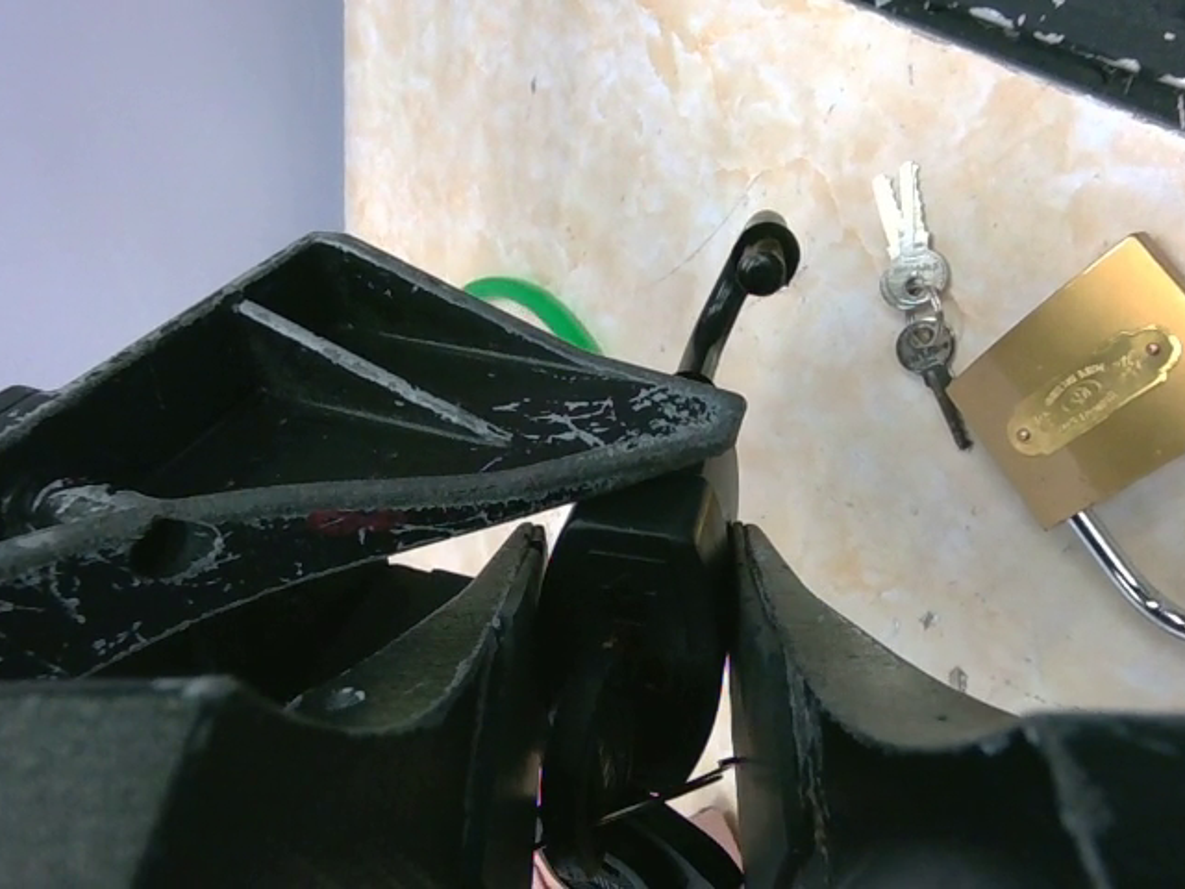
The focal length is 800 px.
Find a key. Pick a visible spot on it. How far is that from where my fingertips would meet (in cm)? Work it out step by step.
Where the fingertips would meet: pixel (640, 548), depth ≈ 14.9 cm
Key: pixel (913, 282), depth ≈ 25.4 cm
Ahead = object depth - fingertip depth = 25.4 - 14.9 = 10.5 cm
Right of the fingertips ≈ 8.7 cm
Down from the fingertips ≈ -7.1 cm
Straight-line distance = √(ahead² + right² + down²) = √(10.5² + 8.7² + (-7.1)²) = 15.4 cm
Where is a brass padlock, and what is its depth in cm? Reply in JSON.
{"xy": [1115, 378], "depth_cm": 19.7}
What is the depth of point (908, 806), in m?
0.051
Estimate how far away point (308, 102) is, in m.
0.680
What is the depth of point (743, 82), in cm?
29.5
